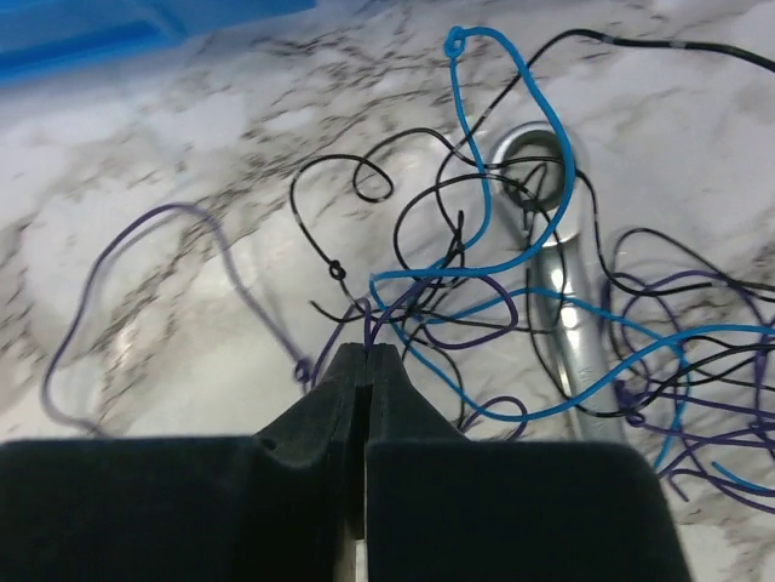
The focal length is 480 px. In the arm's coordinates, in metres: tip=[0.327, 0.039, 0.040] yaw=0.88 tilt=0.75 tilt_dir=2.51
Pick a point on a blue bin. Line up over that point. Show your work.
Blue bin: at (46, 35)
Where the gripper would land: (377, 339)
Gap right in the image ≈ -0.086 m
Gap up in the image ≈ 0.091 m
Image right, in the arm's axes = (cos(yaw), sin(yaw)) = (cos(0.88), sin(0.88)) = (0.637, 0.771)
Image up, in the arm's axes = (-sin(yaw), cos(yaw)) = (-0.771, 0.637)
Move = gap right × image right + gap up × image up = -0.086 × (0.637, 0.771) + 0.091 × (-0.771, 0.637) = (-0.125, -0.008) m
Target = tip + move = (0.327, 0.039) + (-0.125, -0.008) = (0.202, 0.031) m
Distance to move = √((-0.125)² + (-0.008)²) = 0.125 m
Already lined up (within 0.02 m)? 0.125 ≥ 0.02, so no
